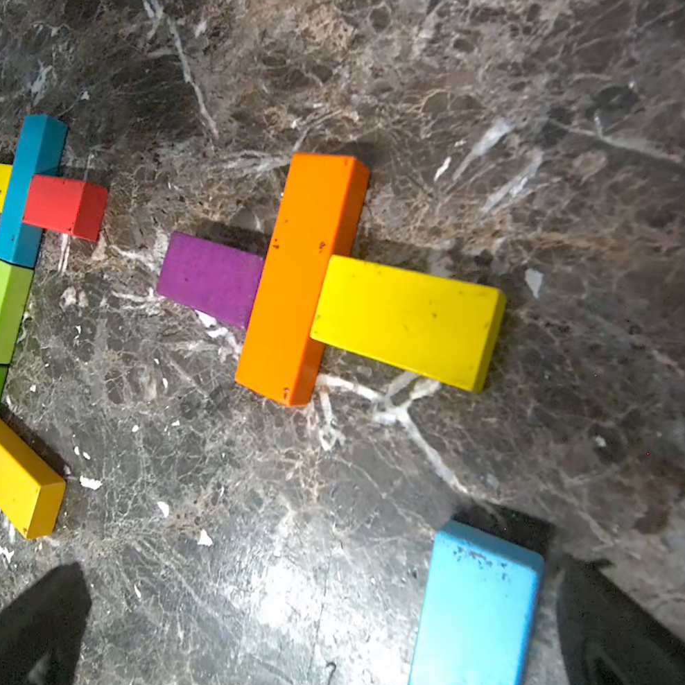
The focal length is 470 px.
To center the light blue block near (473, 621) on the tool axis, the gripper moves 4.5 centimeters right and 4.1 centimeters down.
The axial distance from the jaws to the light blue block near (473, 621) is 2.0 centimeters.
